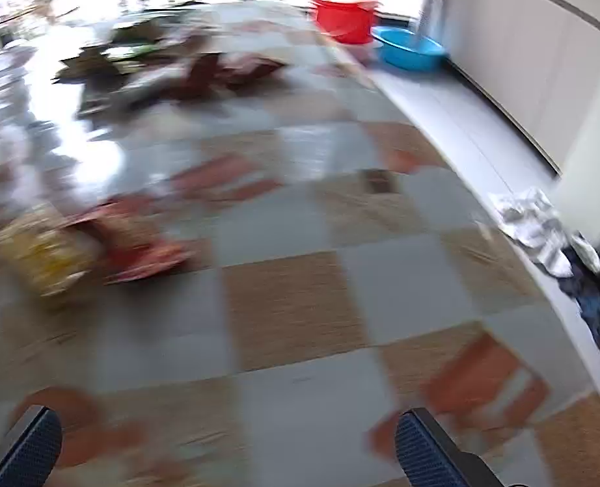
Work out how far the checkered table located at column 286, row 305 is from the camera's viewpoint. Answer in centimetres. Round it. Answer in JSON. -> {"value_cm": 20}
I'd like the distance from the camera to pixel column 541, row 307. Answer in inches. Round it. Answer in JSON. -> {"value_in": 8}
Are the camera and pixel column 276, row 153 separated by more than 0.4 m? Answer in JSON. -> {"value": false}
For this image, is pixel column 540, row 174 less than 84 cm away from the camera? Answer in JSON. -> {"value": false}
